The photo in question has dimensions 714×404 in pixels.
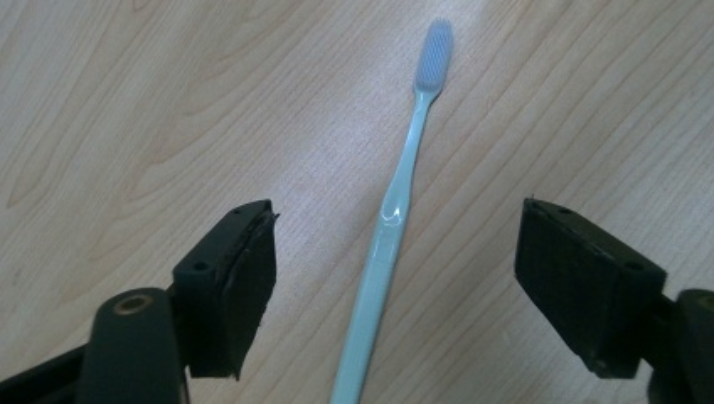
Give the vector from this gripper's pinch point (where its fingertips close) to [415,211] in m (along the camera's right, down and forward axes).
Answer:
(0.016, -0.003, 0.050)

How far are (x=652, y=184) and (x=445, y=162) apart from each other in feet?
0.27

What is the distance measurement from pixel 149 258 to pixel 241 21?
126mm

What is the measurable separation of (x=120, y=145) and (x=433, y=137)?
0.507 feet

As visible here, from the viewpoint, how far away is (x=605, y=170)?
14.9 cm

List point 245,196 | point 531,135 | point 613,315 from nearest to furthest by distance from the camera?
point 613,315, point 531,135, point 245,196

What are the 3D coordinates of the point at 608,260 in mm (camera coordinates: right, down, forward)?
(47, 11, 68)

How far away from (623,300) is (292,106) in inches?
5.62

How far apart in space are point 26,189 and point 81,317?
0.07m

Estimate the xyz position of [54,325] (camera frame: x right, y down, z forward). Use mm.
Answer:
(-165, 67, 198)

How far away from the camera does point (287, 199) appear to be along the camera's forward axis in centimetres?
17.2

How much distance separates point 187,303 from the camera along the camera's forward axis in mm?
67

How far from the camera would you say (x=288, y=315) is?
176 millimetres

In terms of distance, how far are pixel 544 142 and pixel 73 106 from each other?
22.7 centimetres

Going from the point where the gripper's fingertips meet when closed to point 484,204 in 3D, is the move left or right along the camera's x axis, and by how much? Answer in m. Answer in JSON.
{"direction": "right", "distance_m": 0.045}

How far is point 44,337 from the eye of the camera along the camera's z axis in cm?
19.9

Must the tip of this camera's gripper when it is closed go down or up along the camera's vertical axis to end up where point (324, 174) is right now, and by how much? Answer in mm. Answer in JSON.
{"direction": "up", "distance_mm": 20}

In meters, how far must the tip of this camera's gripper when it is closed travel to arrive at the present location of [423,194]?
0.05

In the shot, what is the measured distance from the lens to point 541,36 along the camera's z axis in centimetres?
15.0

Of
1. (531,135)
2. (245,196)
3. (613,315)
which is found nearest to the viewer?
(613,315)

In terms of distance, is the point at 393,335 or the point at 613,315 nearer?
the point at 613,315

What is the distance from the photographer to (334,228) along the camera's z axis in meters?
0.17

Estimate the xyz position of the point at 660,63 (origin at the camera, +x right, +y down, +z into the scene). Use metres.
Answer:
(0.120, -0.055, 0.144)

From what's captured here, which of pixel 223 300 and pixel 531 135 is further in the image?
pixel 531 135

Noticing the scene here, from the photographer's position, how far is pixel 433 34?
0.508 ft

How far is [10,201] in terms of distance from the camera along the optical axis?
19.5 cm
